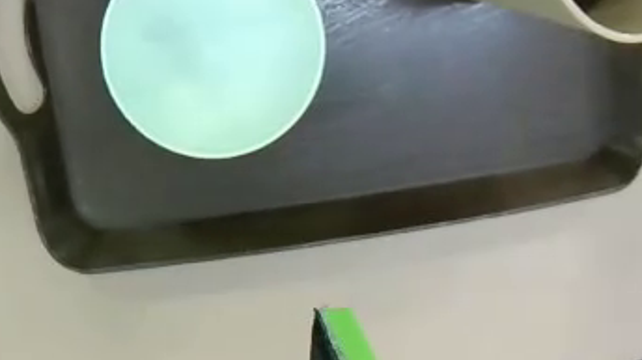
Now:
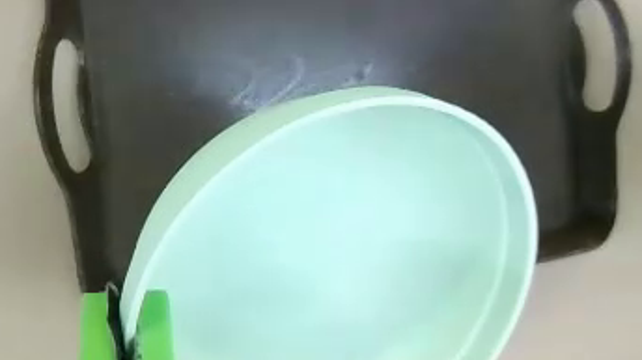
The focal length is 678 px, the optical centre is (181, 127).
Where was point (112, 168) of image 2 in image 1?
[68, 105]
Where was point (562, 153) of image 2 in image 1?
[586, 78]
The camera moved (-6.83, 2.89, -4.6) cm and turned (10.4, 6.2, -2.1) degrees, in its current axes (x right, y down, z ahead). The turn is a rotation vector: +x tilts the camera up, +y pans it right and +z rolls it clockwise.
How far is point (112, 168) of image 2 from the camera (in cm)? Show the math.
Match in image 1: (68, 105)
Lens distortion: small
With the camera's turn undone = (68, 105) rotated by (-10.4, -6.2, 2.1) degrees = (-12, 224)
Shift in x = -12 - 112 = -124 px
Pixels from centre = -12 - 181 = -193 px
Depth = (focal length · move right - pixels from centre · move ahead) / shift = (678 · (-6.83) - (-193) · (-4.6)) / (-124) = (-4630.74 - 887.8) / (-124) = -5518.54 / (-124) = 44.5 cm
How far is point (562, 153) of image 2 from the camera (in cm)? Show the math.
Match in image 1: (586, 78)
Lens distortion: too large to triangulate
Estimated depth ≈ 45.1 cm
